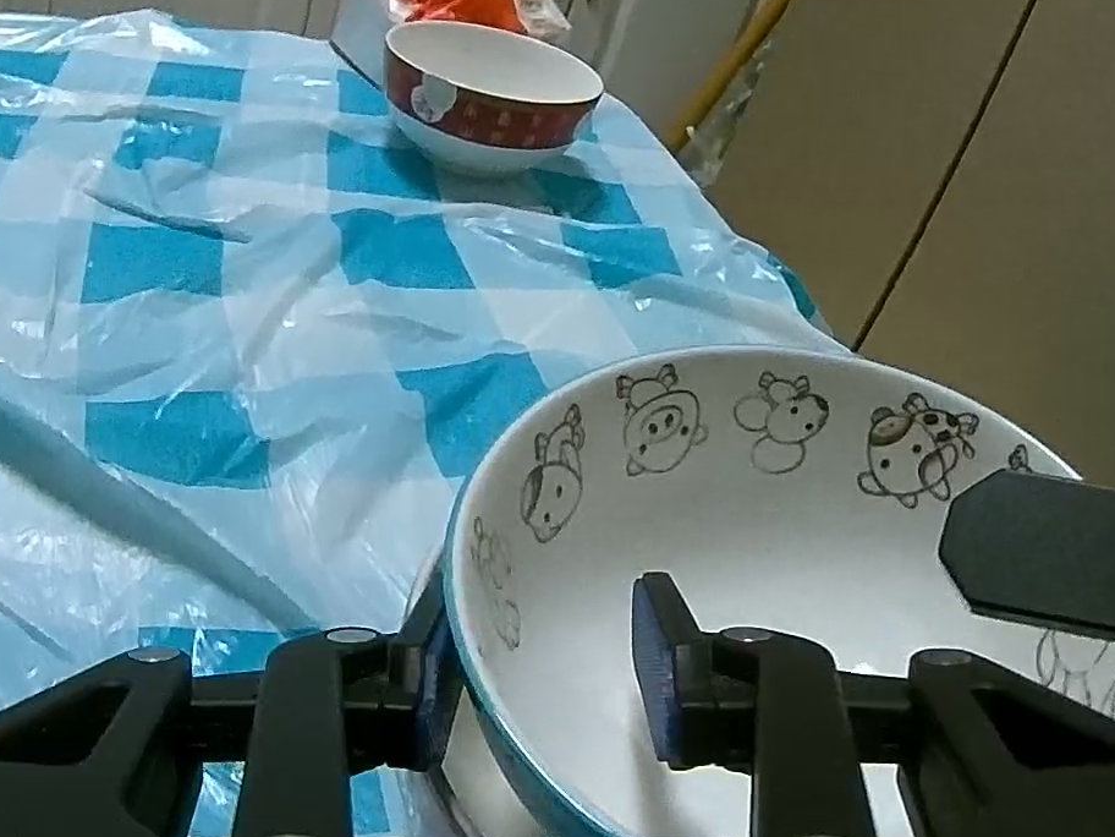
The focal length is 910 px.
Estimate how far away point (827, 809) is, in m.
0.065
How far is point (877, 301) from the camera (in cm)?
79.3
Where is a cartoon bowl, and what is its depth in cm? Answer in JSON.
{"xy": [485, 99], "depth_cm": 35.5}
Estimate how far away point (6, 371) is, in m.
0.212
